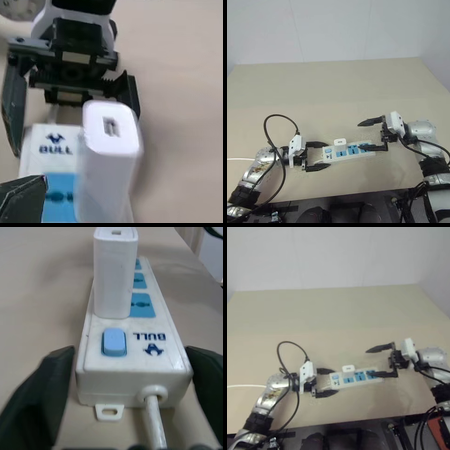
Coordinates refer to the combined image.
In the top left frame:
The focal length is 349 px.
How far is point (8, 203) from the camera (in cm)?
7.5
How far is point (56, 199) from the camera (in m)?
0.175
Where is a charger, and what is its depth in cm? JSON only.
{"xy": [106, 164], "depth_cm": 14.5}
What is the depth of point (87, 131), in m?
0.149
